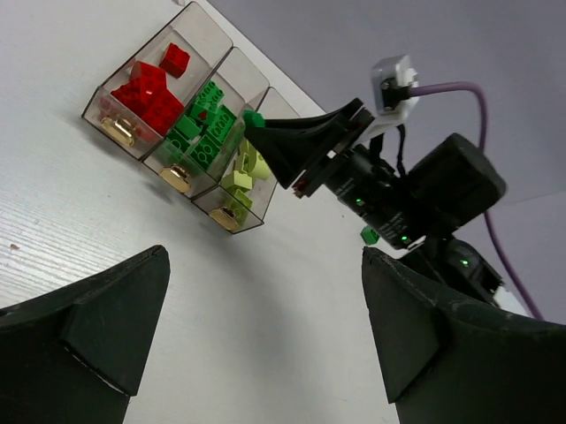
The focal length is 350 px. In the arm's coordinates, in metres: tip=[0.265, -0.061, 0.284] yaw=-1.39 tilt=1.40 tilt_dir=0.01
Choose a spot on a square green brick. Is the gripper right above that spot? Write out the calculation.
Square green brick: at (187, 127)
Where the gripper would land: (67, 319)
Offset right in the image ≈ 0.072 m
Offset up in the image ≈ 0.244 m
Image right, in the arm's axes = (cos(yaw), sin(yaw)) = (cos(-1.39), sin(-1.39)) = (0.180, -0.984)
Image up, in the arm's axes = (-sin(yaw), cos(yaw)) = (0.984, 0.180)
Move = offset right × image right + offset up × image up = 0.072 × (0.180, -0.984) + 0.244 × (0.984, 0.180) = (0.253, -0.027) m
Target = tip + move = (0.265, -0.061) + (0.253, -0.027) = (0.518, -0.088) m
Distance to move = √(0.253² + (-0.027)²) = 0.254 m
Lined up (within 0.02 m)? 0.254 ≥ 0.02, so no
